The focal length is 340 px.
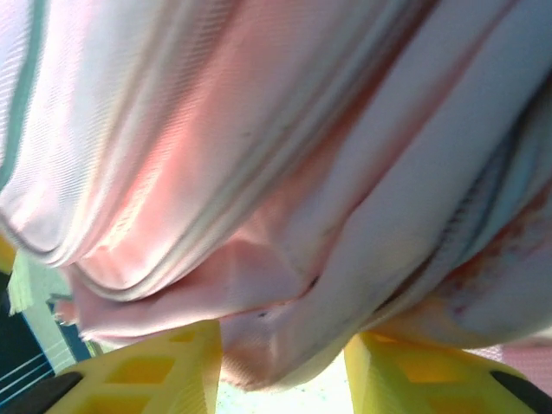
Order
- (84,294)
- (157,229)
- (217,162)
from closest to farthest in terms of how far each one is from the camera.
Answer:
(217,162) < (157,229) < (84,294)

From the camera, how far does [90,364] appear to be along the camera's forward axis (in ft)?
0.22

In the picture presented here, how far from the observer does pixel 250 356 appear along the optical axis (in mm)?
90

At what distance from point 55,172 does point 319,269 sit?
0.326 ft

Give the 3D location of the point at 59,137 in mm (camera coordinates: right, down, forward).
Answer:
(-71, -23, 111)

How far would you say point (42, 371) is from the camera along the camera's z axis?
2.017ft

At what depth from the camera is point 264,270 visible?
0.300 feet

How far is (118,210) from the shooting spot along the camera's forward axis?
10.9 centimetres

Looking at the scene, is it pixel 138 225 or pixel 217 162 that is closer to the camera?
pixel 217 162

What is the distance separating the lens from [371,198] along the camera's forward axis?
65 millimetres

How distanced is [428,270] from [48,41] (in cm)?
12.0

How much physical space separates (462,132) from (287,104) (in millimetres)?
32

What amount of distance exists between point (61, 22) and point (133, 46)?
0.04m

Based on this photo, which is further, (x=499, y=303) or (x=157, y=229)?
(x=157, y=229)

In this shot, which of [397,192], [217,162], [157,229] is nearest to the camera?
[397,192]

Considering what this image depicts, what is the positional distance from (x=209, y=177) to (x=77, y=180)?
0.157ft

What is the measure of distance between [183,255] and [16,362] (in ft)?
2.28

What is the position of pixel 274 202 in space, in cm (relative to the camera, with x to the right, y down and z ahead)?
(0.0, -0.1, 8.7)

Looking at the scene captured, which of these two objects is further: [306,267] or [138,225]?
[138,225]

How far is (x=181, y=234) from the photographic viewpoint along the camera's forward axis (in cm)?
10.1

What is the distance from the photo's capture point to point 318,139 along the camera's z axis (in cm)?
7.3

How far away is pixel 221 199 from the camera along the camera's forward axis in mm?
87

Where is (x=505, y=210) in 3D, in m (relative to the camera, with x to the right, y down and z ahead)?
(0.044, 0.001, 0.063)
